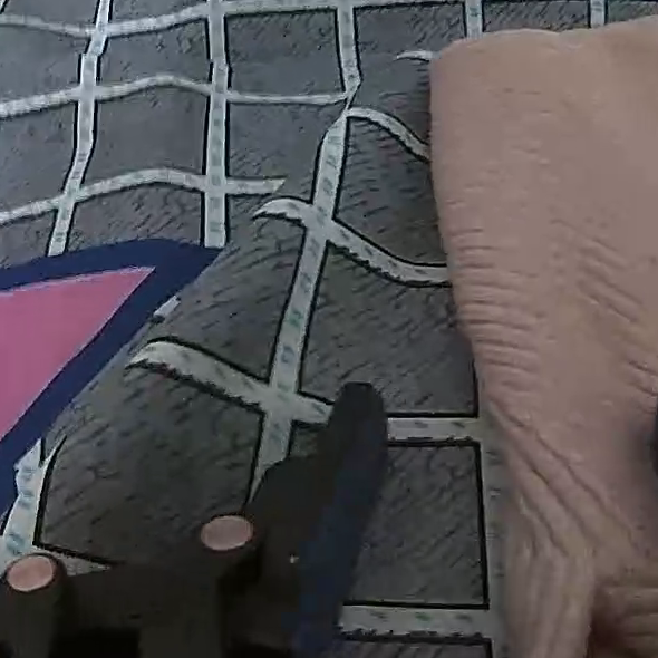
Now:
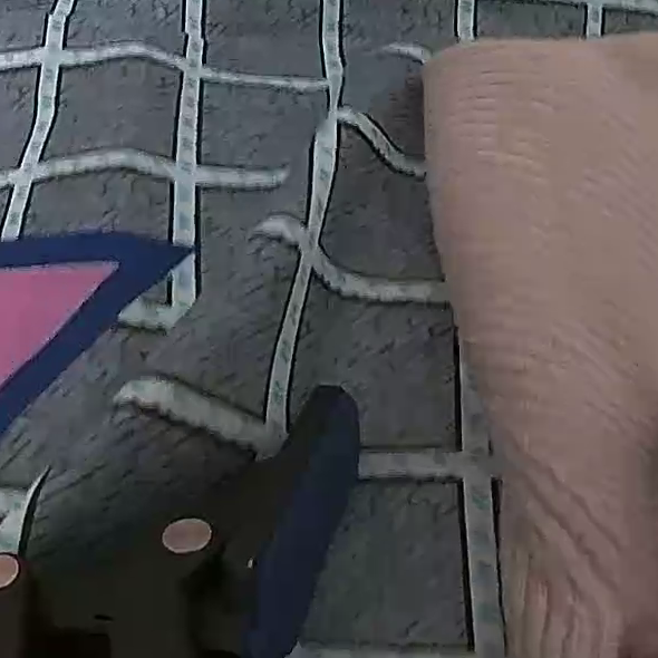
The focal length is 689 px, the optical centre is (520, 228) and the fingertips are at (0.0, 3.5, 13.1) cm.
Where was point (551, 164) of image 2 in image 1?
[546, 153]
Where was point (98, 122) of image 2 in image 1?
[133, 146]
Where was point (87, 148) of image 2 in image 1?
[123, 170]
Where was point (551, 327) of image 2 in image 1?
[541, 308]
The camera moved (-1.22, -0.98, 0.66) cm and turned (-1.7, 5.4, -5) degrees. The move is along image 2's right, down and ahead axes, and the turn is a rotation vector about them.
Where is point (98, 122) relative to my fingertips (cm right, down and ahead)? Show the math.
Same point in image 1: (133, 146)
Lens distortion: too large to triangulate
Depth ≈ 14.5 cm
Right of the camera ≈ -10.4 cm
Down from the camera ≈ -2.6 cm
From the fingertips = (right, down, depth) - fingertips = (-10.4, -2.6, 14.5) - (0.0, 3.5, 13.1) = (-10.4, -6.1, 1.4) cm
Would the fingertips close on that exact spot? no
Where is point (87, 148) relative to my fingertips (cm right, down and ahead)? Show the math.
Same point in image 1: (123, 170)
Lens distortion: too large to triangulate
Depth ≈ 14.0 cm
Right of the camera ≈ -10.3 cm
Down from the camera ≈ -1.9 cm
From the fingertips = (right, down, depth) - fingertips = (-10.3, -1.9, 14.0) - (0.0, 3.5, 13.1) = (-10.3, -5.4, 0.9) cm
Would the fingertips close on that exact spot? no
